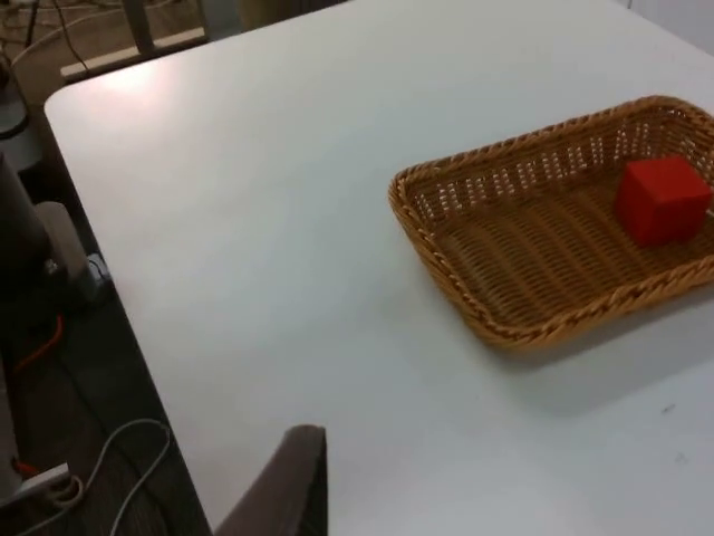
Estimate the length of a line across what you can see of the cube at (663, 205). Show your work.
Real size ≈ 6.7 cm
Opposite edges: (658, 159), (668, 241)
Size in pixels = sqrt((668 - 658)^2 + (241 - 159)^2) = 83 px
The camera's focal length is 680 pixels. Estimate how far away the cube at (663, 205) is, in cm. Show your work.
Depth = focal length * real size / size in pixels = 680 * 6.7 / 83 = 54.9 cm
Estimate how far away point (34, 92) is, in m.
2.282
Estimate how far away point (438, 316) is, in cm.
54.8
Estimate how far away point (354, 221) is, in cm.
62.7
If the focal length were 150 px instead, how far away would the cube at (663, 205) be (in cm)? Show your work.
Depth = focal length * real size / size in pixels = 150 * 6.7 / 83 = 12.1 cm
